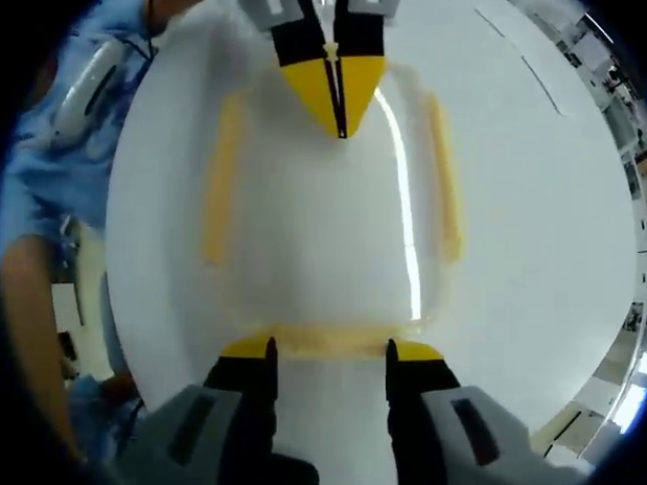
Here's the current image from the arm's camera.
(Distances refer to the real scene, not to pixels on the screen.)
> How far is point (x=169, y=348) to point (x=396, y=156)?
~0.220 m
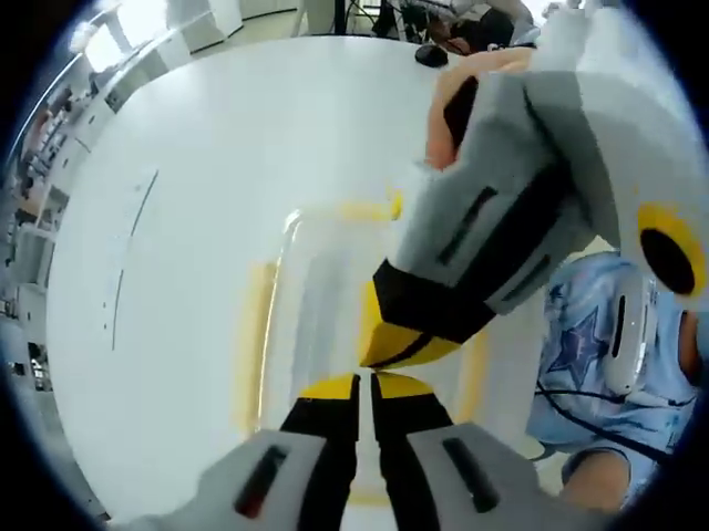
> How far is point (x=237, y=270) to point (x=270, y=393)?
~0.126 m
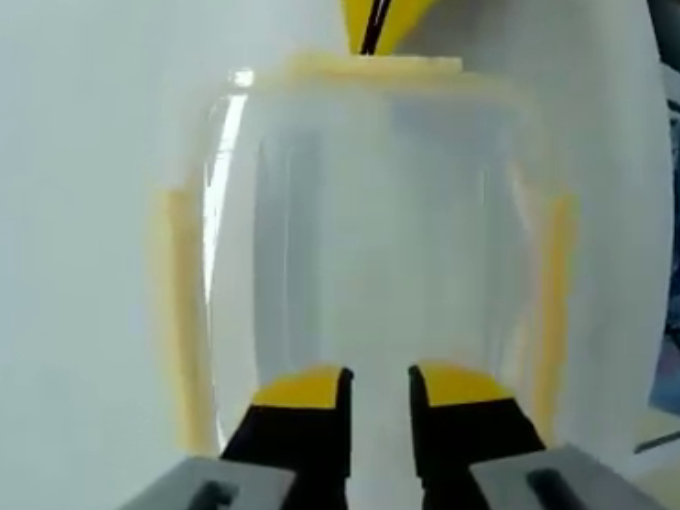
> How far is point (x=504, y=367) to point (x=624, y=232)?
~0.112 m
